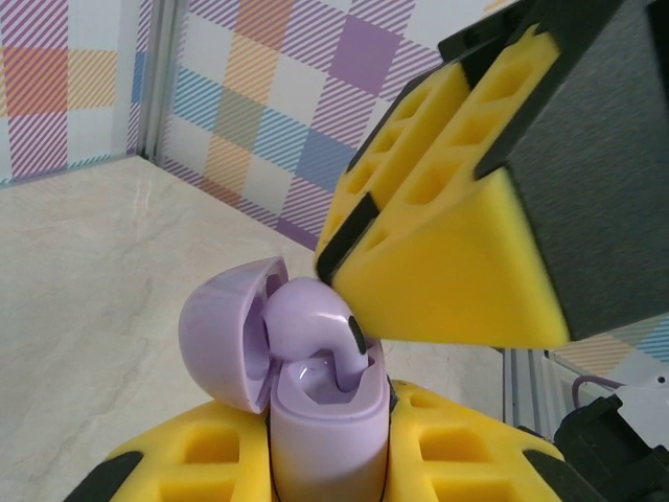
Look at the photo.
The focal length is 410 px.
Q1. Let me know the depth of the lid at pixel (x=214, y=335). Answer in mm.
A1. around 62 mm

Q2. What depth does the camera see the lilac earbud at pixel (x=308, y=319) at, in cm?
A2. around 7.1 cm

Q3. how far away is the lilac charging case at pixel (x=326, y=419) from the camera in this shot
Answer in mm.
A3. around 60 mm

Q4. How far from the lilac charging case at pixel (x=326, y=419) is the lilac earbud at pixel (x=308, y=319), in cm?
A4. around 1.7 cm

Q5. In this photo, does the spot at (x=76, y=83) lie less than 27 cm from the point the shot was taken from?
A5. no

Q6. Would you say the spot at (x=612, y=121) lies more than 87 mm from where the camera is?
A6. no

